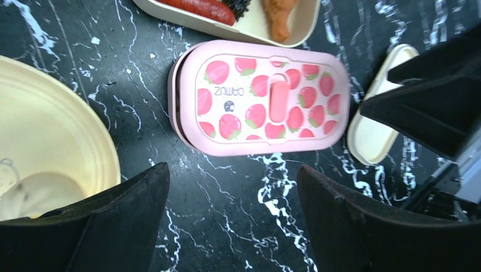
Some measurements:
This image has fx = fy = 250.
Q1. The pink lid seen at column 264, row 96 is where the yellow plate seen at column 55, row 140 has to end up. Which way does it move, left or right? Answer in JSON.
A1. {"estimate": "right"}

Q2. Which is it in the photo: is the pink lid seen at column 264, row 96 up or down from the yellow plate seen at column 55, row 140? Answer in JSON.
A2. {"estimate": "up"}

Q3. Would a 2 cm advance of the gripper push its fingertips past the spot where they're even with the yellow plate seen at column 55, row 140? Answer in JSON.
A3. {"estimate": false}

